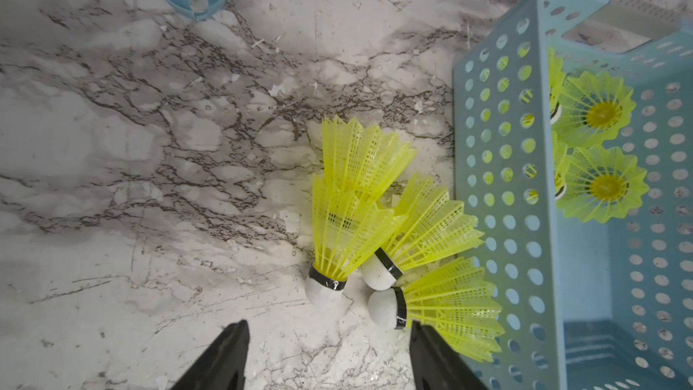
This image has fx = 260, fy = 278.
how far left-right is the shuttlecock near (607,187) relative to the hand
Answer in cm.
Answer:
right 24.6
how far ahead along the gripper direction is the shuttlecock near (607,187)
Answer in cm. Digits only.
Answer:
14.0
